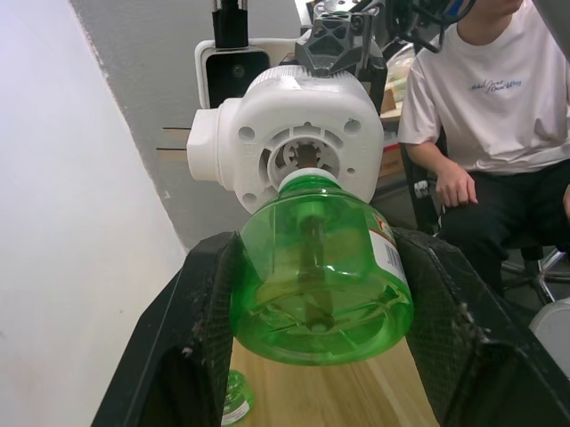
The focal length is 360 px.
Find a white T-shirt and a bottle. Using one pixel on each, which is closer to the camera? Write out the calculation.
White T-shirt: at (497, 95), depth ≈ 91.3 cm
Bottle: at (321, 291), depth ≈ 7.5 cm
Compare the depths: 7.5 < 91.3
Answer: bottle
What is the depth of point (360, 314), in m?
0.08
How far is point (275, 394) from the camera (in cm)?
33.4
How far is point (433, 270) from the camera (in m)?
0.07
